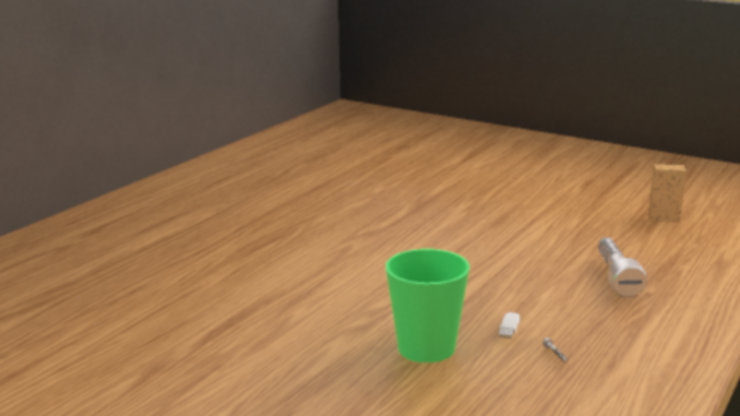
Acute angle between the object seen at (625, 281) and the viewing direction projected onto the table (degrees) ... 2 deg
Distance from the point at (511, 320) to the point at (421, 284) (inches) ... 5.6 inches
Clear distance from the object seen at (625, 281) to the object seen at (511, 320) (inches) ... 4.5 inches
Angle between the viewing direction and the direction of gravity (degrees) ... 69 deg
